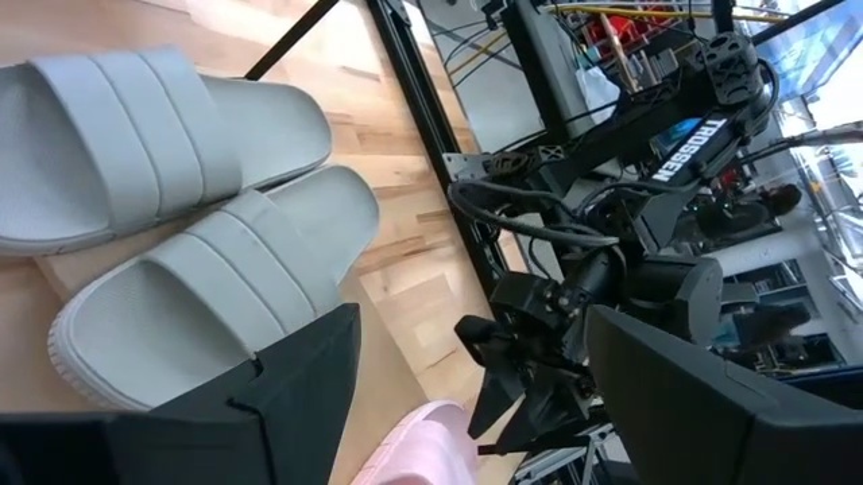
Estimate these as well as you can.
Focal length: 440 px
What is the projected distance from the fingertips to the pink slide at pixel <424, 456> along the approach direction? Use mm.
172 mm
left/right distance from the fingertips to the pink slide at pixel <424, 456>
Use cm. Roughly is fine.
Left: 2 cm
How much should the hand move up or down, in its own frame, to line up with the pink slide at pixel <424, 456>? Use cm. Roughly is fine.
Down: 22 cm
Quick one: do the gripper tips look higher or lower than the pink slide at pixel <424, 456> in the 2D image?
Higher
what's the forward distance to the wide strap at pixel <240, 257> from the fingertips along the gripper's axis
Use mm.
136 mm
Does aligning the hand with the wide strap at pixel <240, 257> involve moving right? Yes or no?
No
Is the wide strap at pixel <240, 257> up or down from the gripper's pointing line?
Down
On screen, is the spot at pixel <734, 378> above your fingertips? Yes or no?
No
